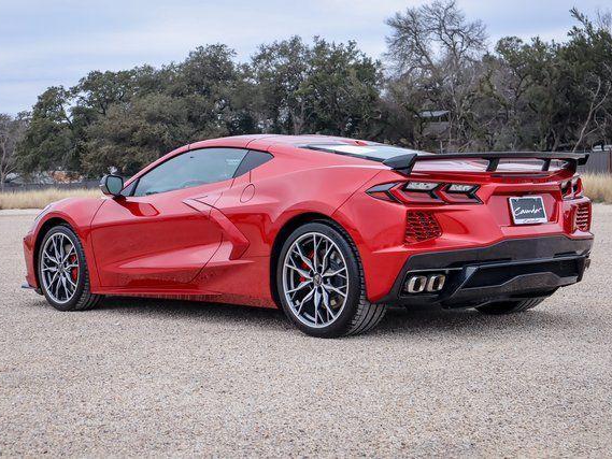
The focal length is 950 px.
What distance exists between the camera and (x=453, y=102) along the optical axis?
5596 cm

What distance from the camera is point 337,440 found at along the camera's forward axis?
3.75 meters

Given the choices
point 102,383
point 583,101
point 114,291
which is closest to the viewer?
point 102,383

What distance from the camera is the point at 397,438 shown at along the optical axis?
3.78 metres

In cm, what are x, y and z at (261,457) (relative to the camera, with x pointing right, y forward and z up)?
(-16, 355, -85)

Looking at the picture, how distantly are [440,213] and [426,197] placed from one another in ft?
0.41

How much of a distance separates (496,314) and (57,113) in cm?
7311

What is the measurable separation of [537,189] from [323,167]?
133 centimetres

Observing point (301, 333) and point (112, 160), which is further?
point (112, 160)

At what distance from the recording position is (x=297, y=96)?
2492 inches

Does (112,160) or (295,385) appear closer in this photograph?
(295,385)

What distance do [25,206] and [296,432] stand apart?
113 feet

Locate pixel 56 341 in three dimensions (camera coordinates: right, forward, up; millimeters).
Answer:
(-1612, 6172, -723)

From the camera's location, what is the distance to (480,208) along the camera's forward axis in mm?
5600

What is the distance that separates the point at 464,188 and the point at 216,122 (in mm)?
61004

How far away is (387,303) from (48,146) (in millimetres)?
72564

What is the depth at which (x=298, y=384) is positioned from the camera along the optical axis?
15.6ft

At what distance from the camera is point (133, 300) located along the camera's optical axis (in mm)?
8305

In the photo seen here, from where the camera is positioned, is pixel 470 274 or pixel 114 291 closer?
pixel 470 274

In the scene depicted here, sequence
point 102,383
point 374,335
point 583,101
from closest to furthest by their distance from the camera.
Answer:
point 102,383 < point 374,335 < point 583,101

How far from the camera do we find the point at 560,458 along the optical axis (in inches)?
137

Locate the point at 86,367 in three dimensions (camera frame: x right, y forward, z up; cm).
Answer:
(-122, 530, -76)

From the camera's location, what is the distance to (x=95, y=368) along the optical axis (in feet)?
17.2
